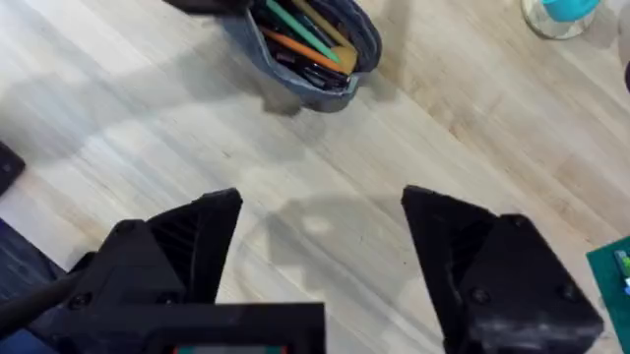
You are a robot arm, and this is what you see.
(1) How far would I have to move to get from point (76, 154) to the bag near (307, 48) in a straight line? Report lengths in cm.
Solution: Best guess: 31.8 centimetres.
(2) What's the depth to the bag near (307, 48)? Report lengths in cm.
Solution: Looks like 42.2 centimetres.
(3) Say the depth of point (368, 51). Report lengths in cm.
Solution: Roughly 42.4 centimetres from the viewpoint.
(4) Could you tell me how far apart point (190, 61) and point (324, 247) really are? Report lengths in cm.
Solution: 29.4 centimetres or so.
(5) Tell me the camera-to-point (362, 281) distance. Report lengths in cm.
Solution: Roughly 46.2 centimetres from the viewpoint.
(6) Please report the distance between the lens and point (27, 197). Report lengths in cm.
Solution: Looks like 44.7 centimetres.
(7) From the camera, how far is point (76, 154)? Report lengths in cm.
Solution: The depth is 45.1 centimetres.
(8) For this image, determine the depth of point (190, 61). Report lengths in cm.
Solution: Approximately 46.0 centimetres.
